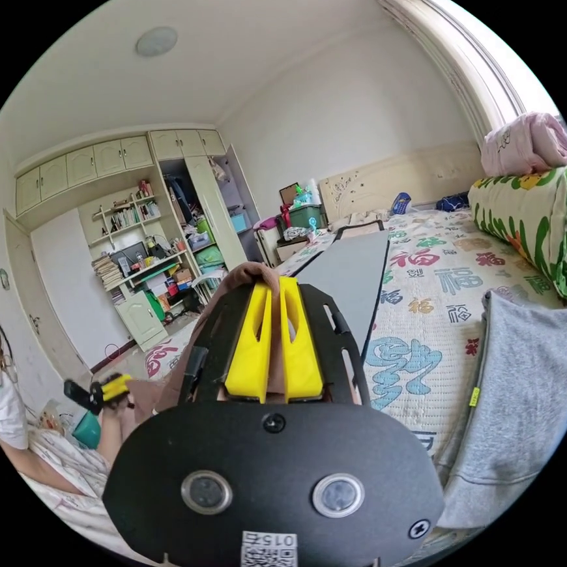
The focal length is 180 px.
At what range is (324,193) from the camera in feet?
11.232

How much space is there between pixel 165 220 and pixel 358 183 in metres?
4.256

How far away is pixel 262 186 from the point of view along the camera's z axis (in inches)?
165.07

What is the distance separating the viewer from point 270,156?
3682 mm

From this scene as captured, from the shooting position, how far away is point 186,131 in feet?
10.935

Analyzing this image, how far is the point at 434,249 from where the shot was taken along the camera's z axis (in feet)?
3.253

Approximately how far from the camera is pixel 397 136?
215.3cm

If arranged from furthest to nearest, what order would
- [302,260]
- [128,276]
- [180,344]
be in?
[128,276]
[302,260]
[180,344]

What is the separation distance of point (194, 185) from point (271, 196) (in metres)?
1.887

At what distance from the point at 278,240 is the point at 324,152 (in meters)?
2.036

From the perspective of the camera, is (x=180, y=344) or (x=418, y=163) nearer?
(x=180, y=344)

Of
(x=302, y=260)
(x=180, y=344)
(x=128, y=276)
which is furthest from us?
(x=128, y=276)

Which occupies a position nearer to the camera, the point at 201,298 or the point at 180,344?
the point at 180,344

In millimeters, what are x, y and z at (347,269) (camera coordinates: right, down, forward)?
(444, -96, 1227)

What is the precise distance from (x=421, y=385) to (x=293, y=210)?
11.456ft

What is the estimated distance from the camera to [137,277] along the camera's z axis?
118.53 inches

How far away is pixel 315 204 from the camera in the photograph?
3.413m

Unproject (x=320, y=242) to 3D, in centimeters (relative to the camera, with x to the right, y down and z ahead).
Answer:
(53.8, -58.0, 256.2)

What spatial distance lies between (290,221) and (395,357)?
3421mm

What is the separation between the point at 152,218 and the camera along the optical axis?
353.7 centimetres

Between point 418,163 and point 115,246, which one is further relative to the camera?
point 115,246

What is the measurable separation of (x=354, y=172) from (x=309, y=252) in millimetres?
2044

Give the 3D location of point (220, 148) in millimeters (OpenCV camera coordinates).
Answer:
(-1705, -3725, 4106)
